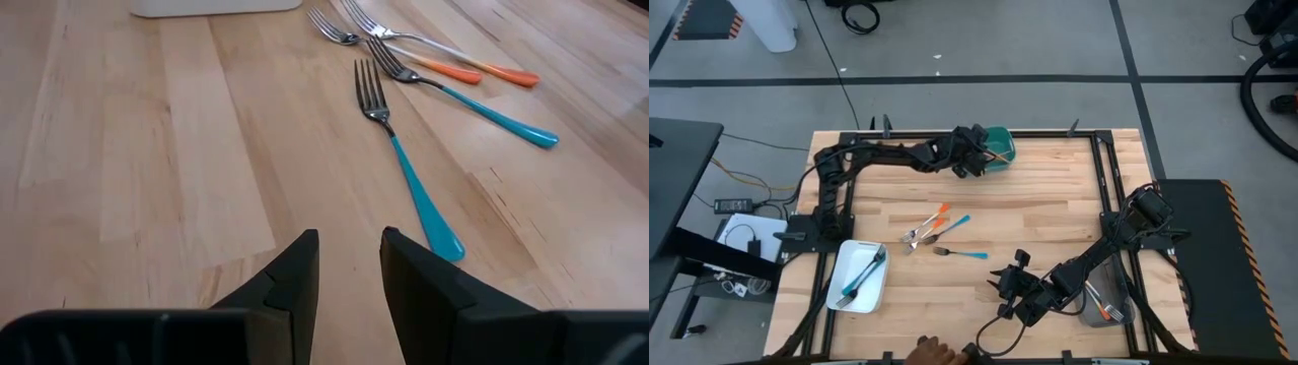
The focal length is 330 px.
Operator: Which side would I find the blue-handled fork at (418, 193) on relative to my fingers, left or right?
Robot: right
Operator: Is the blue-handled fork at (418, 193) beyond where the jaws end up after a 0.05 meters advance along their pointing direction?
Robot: yes
